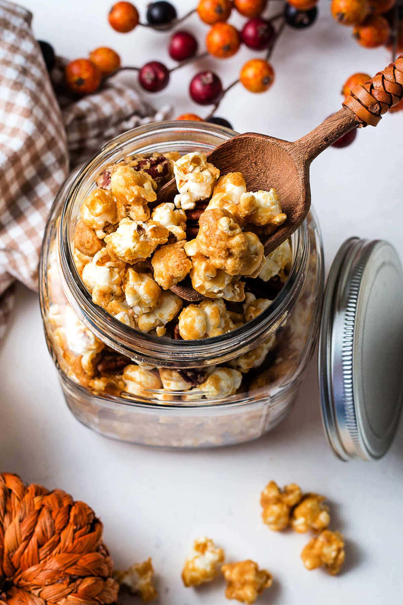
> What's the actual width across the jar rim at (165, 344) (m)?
The real width of the jar rim at (165, 344) is roughly 0.102 m.
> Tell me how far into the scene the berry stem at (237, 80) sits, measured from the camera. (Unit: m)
Relative to the camera, the berry stem at (237, 80) sits at a depth of 0.532 m.
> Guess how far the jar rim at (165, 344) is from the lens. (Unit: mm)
The distance between the lens and the jar rim at (165, 344) is 386 mm.
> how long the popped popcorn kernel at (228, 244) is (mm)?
The longest measurement of the popped popcorn kernel at (228, 244) is around 31 mm.
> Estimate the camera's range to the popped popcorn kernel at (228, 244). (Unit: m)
Along the camera's viewing axis, the popped popcorn kernel at (228, 244) is 0.358 m out.
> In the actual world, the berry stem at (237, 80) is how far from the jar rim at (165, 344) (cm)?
The berry stem at (237, 80) and the jar rim at (165, 344) sit about 20.8 cm from each other.
